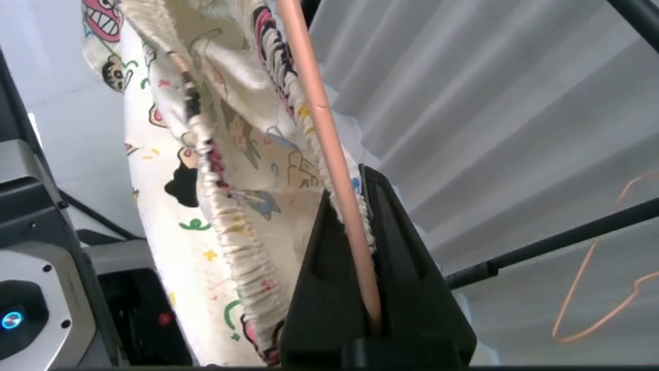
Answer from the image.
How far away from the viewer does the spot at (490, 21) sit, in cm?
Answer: Around 102.8 centimetres.
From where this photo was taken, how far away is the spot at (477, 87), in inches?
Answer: Around 43.7 inches.
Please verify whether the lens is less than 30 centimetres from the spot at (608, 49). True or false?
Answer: False.
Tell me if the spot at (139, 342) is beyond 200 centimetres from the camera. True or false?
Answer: False.
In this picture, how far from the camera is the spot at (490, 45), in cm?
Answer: Around 104.5 centimetres.
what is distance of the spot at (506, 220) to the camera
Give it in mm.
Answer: Around 1113 millimetres.
